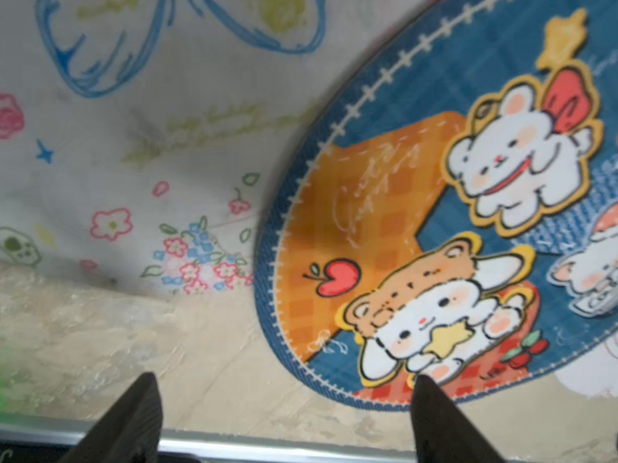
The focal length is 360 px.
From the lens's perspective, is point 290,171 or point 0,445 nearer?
point 290,171

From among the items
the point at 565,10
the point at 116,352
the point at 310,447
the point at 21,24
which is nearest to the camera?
the point at 21,24

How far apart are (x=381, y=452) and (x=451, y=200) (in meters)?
0.15

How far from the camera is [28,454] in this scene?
0.14m

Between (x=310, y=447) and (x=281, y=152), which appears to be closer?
(x=281, y=152)

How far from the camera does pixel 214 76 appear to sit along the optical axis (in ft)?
0.27

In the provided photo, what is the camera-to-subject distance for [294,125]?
94 millimetres

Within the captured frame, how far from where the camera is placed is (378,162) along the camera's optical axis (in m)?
0.10

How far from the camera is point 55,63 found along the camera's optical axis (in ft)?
0.24

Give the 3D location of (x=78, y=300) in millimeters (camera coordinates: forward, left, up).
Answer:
(111, 71, -20)

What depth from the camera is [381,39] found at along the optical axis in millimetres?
86

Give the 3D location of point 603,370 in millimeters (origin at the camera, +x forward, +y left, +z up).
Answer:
(207, -162, -70)

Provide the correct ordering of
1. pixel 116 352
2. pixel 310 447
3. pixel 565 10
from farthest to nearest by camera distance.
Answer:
pixel 310 447, pixel 116 352, pixel 565 10

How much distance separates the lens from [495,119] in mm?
104

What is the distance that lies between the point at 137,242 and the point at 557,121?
13.2 cm

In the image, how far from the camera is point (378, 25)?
0.274 feet

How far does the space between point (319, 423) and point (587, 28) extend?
175 millimetres

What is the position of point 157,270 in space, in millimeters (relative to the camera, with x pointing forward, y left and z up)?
(111, 47, -11)

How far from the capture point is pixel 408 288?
13.8 cm

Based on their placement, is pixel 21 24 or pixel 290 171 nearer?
pixel 21 24

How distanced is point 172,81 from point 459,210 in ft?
0.32

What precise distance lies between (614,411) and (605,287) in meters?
0.13

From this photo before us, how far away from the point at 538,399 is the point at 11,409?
0.25 meters
